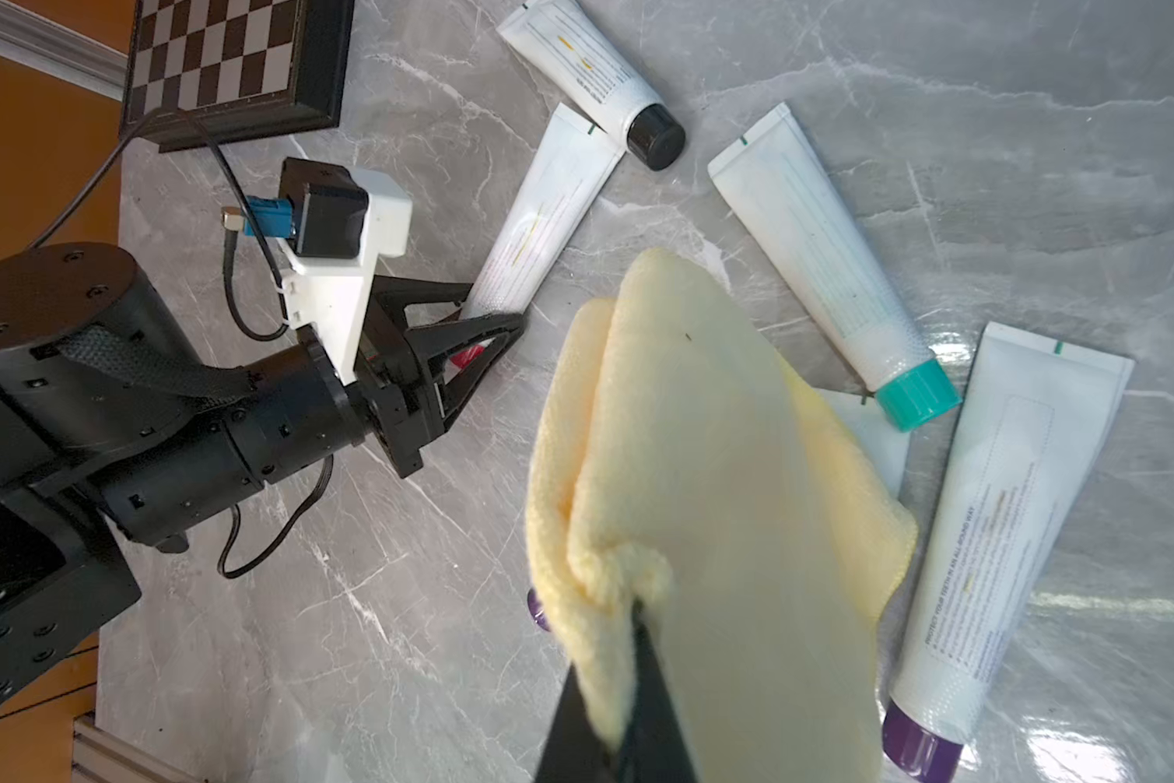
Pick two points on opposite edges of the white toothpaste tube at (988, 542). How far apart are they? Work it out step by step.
Actual size ≈ 17.5 cm
Opposite edges: (907, 772), (1061, 341)
Size in pixels = √((1061 - 907)² + (772 - 341)²) = 458 px
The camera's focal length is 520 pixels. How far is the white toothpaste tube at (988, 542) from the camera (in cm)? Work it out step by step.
Depth = focal length · actual size / size in pixels = 520 · 17.5 / 458 = 19.9 cm
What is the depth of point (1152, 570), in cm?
20.0
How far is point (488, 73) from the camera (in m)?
0.377
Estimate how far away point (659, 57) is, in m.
0.314
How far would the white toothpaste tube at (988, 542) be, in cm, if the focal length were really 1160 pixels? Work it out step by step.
Depth = focal length · actual size / size in pixels = 1160 · 17.5 / 458 = 44.3 cm
